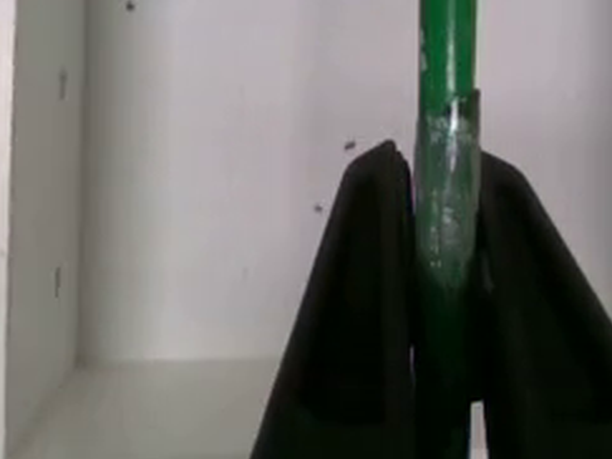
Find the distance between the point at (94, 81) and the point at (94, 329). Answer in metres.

About 0.094 meters, straight-line.

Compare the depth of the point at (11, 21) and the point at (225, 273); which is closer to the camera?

Closer: the point at (11, 21)

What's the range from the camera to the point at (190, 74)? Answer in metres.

It's about 0.319 meters away.

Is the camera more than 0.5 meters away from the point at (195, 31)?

No.

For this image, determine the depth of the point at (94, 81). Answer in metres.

Estimated at 0.317 meters.

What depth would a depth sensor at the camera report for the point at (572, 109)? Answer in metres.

It's roughly 0.332 meters from the lens.

